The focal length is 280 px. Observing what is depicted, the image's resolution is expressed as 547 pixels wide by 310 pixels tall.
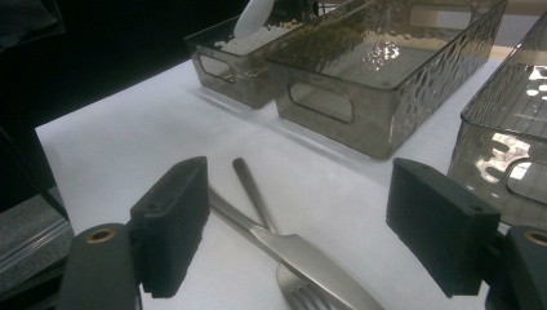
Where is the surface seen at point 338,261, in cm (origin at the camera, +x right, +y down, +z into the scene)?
(4.7, 7.7, 20.2)

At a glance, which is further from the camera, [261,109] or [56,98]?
[56,98]

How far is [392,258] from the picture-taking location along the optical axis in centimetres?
19.6

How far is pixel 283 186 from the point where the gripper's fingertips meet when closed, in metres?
0.155

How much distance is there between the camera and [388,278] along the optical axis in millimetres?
186

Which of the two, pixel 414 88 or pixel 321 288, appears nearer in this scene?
pixel 321 288

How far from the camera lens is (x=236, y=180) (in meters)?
0.284

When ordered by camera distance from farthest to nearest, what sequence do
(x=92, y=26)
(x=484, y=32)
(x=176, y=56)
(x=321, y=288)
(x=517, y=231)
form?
(x=176, y=56) > (x=92, y=26) > (x=484, y=32) > (x=321, y=288) > (x=517, y=231)

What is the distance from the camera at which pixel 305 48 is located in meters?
0.347

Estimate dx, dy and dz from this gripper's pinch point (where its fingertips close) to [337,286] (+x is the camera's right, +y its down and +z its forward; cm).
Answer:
(3.4, 8.1, 7.5)

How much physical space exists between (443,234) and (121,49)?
50.05 inches

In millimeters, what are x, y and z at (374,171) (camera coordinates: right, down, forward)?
(94, 15, 260)

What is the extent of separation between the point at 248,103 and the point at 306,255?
236 millimetres

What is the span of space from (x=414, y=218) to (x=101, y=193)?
1.058ft

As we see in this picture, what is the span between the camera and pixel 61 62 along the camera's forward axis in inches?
38.98

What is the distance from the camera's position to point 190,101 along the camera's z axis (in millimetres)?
434

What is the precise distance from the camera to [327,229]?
0.733ft

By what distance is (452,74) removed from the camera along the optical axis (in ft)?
0.963

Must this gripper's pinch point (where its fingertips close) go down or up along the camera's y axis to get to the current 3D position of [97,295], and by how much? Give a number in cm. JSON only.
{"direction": "down", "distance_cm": 1.7}

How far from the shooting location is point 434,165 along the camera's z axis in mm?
252

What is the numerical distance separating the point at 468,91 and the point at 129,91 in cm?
52.3

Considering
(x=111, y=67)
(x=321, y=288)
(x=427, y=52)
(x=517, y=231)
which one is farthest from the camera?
(x=111, y=67)

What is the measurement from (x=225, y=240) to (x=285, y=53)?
218 millimetres

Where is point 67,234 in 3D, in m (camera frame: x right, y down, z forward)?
(-0.949, 0.367, 1.287)

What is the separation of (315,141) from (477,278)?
241 mm

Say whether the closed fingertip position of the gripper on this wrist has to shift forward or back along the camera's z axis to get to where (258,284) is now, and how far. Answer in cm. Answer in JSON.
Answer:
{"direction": "forward", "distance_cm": 8.7}

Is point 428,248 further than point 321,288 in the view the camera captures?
No
